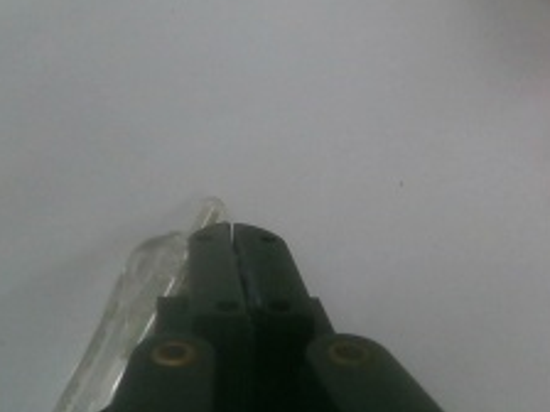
**Question:** Depth reading at the spot at pixel (340, 344)?
**Answer:** Approximately 7.4 cm.

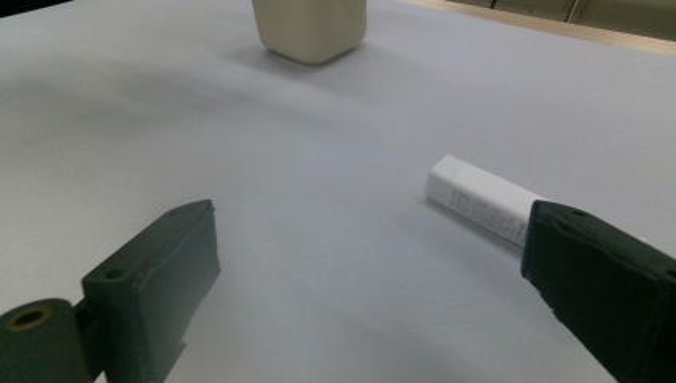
**Question:** Depth reading at the spot at pixel (257, 69)?
**Answer:** Approximately 30.2 cm.

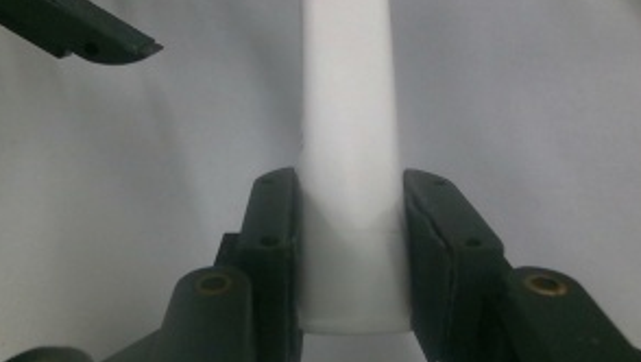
**Question:** Depth reading at the spot at pixel (576, 88)?
**Answer:** Approximately 16.2 cm.

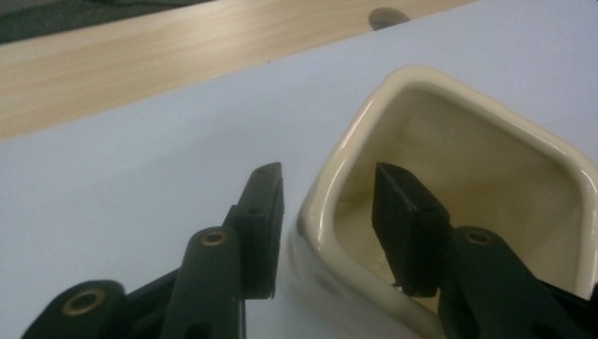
**Question:** Depth reading at the spot at pixel (189, 201)?
**Answer:** Approximately 18.0 cm.

